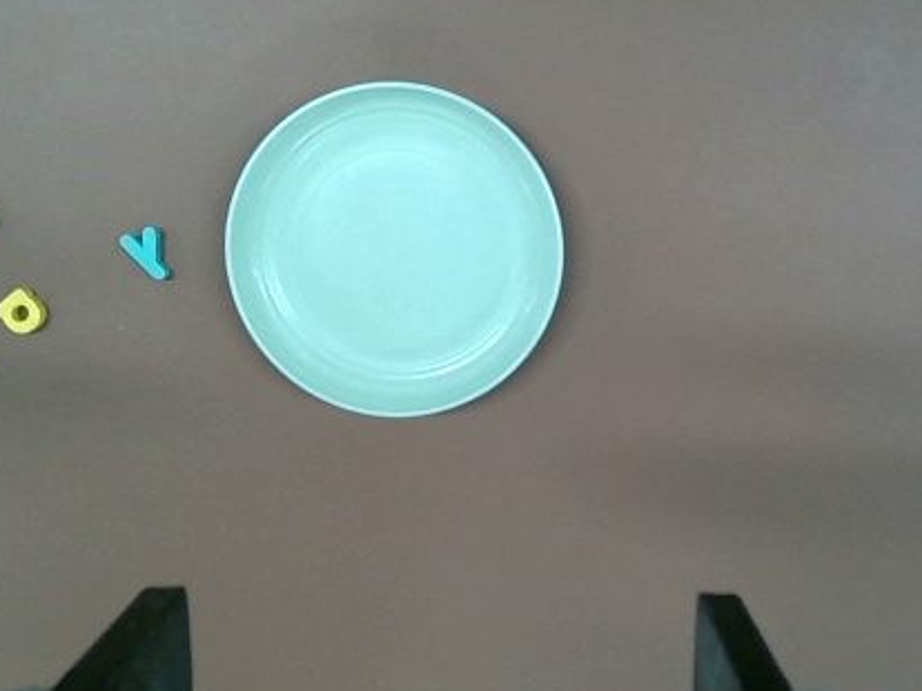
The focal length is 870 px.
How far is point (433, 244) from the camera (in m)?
0.524
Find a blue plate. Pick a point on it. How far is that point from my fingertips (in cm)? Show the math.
Where the fingertips would meet: pixel (450, 611), depth: about 16.4 cm
Blue plate: pixel (395, 248), depth: about 52.6 cm
Forward = object depth - fingertip depth = 52.6 - 16.4 = 36.2 cm
Right of the fingertips: about -5.7 cm
Down from the fingertips: about -9.0 cm
Total distance = sqrt(forward^2 + right^2 + down^2) = sqrt(36.2^2 + (-5.7)^2 + (-9.0)^2) = 37.7 cm
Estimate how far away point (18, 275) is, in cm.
53.9
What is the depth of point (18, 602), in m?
0.584
